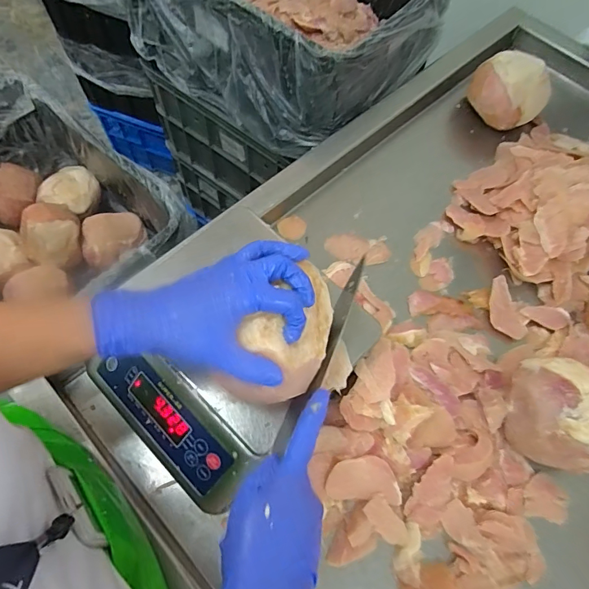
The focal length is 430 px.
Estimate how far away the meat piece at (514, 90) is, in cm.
72.4
